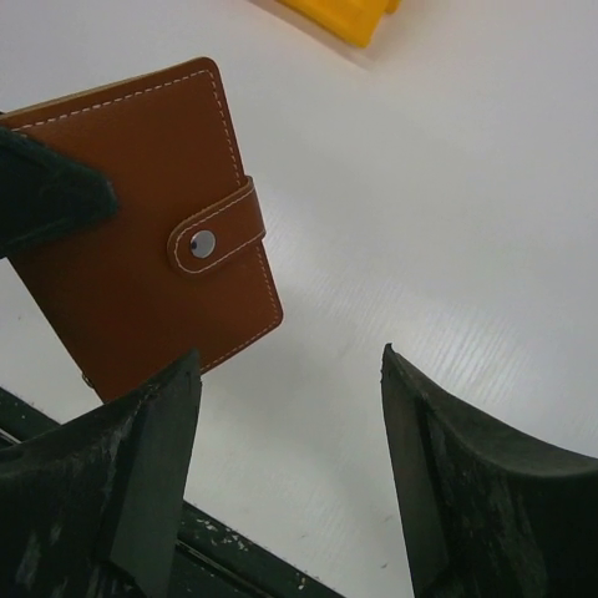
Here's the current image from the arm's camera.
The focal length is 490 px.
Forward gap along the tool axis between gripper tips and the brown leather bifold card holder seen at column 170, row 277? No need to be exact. 3 centimetres
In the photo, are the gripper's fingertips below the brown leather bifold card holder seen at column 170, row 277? Yes
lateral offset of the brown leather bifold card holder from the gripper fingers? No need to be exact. Left by 4 centimetres
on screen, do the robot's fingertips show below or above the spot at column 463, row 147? Below
